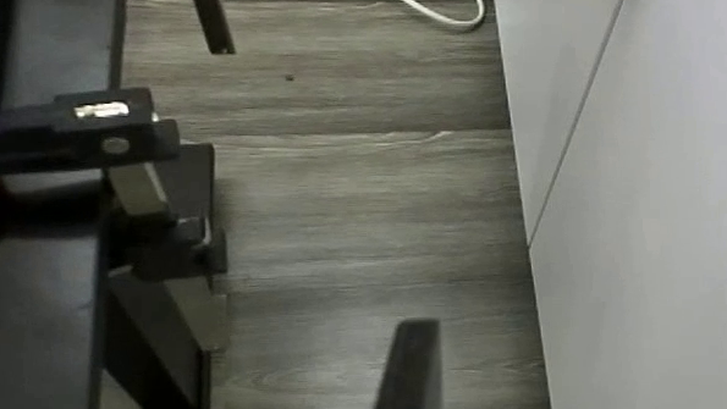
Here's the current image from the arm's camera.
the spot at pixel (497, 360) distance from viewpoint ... 126.3 cm.
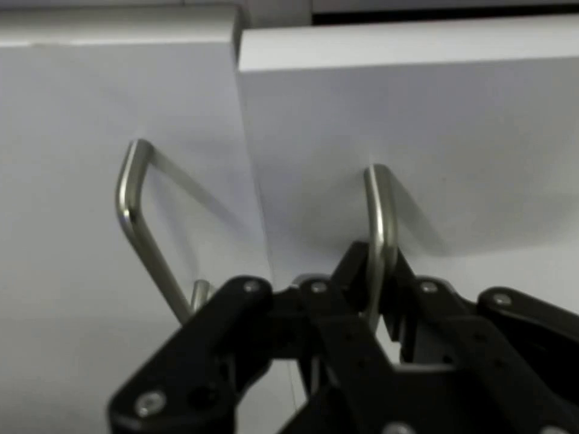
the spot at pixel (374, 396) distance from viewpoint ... 7.7 cm.
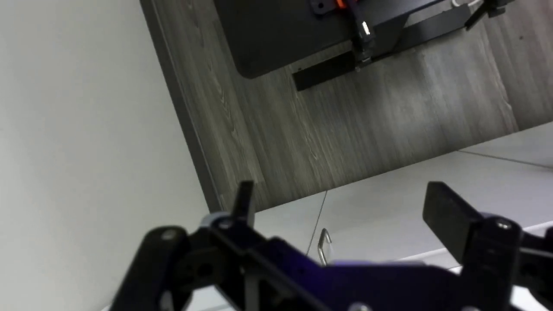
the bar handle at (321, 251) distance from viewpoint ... 49.4 cm.
